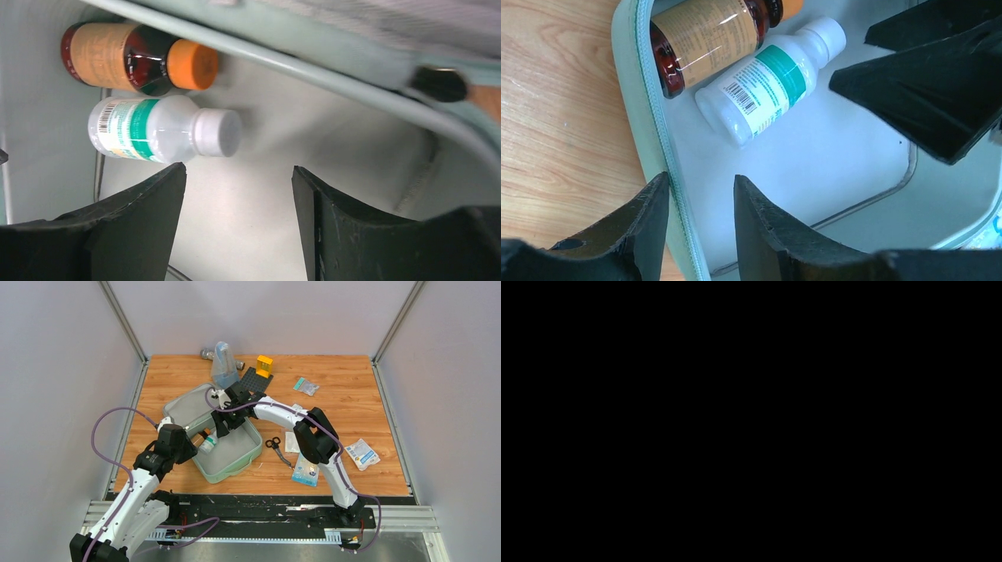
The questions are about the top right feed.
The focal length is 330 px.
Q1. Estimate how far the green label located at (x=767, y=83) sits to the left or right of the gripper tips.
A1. right by 3.8 centimetres

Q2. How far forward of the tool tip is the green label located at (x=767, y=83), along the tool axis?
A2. 6.5 centimetres

